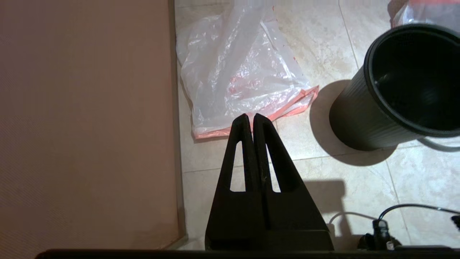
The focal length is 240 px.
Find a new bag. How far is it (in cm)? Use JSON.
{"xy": [239, 72], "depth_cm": 72.9}
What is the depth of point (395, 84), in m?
0.657
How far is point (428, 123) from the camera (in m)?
0.573
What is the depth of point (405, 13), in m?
0.778
